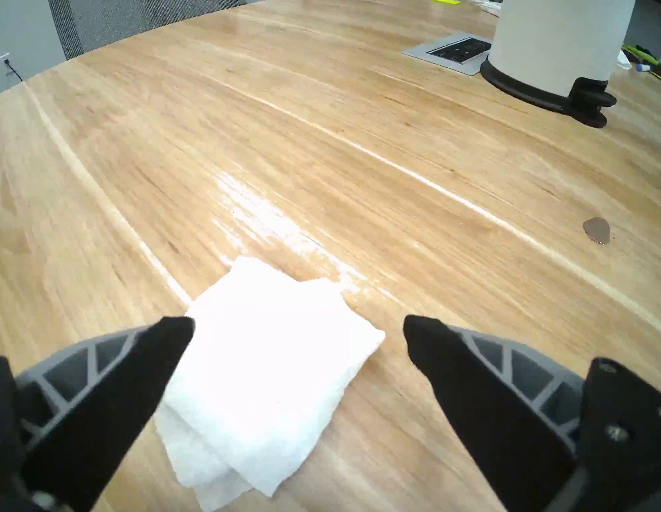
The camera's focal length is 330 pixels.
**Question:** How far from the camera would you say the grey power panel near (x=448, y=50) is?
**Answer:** Approximately 49.9cm.

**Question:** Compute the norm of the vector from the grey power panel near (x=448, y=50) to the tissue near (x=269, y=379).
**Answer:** Approximately 57.6cm.

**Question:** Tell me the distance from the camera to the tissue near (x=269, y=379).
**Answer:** Approximately 15.0cm.

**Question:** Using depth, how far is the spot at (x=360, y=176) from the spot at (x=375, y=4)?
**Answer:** Approximately 74.7cm.

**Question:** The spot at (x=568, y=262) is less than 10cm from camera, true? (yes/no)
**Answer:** No.

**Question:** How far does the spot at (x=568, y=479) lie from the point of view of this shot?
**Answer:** Approximately 5.1cm.

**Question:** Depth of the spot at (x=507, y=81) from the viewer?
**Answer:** Approximately 39.5cm.

